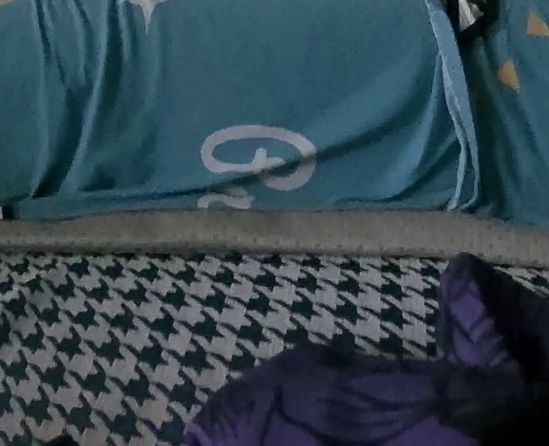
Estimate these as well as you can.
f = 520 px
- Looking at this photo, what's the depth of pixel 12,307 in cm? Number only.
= 27.8
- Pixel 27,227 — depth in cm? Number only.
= 33.6
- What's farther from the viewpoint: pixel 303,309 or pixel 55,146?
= pixel 55,146
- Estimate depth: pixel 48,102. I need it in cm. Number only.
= 33.6
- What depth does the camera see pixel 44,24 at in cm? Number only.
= 32.7
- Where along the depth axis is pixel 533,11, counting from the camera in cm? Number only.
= 29.2
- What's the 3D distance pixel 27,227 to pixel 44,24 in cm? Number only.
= 14.9
